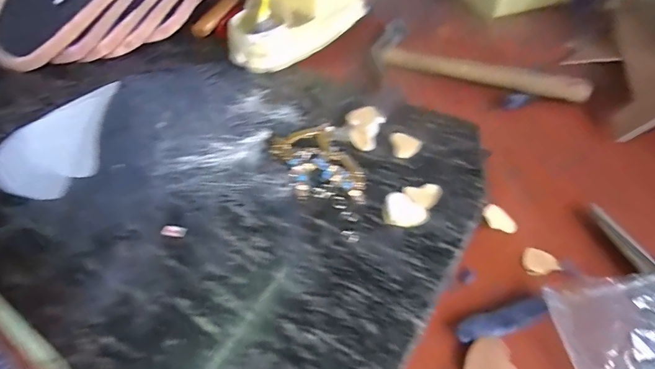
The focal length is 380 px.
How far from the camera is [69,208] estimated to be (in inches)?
12.64

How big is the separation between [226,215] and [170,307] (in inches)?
3.27

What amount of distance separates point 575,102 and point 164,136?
425 mm

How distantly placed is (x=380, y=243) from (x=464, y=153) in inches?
5.05

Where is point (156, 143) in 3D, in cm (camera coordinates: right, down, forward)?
(-16.8, -4.0, 37.2)

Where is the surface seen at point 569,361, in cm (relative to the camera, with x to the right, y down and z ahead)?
(14.6, 10.7, 22.9)

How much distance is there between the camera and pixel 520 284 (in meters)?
0.273

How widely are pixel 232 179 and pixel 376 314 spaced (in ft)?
0.564

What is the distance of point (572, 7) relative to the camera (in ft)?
1.611

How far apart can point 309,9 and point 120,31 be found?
241 millimetres

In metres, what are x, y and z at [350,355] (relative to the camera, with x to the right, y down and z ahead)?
(0.014, 0.105, 0.233)

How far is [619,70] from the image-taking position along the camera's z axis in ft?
1.262

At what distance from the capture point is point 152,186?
0.336 meters

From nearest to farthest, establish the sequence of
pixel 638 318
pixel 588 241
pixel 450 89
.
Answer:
1. pixel 638 318
2. pixel 588 241
3. pixel 450 89

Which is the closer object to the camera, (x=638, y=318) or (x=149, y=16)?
(x=638, y=318)

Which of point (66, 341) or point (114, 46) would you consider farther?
point (114, 46)

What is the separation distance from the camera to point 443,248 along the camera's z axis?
280 millimetres

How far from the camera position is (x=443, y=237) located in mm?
287

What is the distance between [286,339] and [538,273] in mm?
187

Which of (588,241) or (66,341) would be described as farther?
(588,241)

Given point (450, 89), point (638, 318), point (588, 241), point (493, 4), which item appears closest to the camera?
point (638, 318)

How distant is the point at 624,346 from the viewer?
0.229m

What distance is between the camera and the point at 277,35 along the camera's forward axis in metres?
0.435
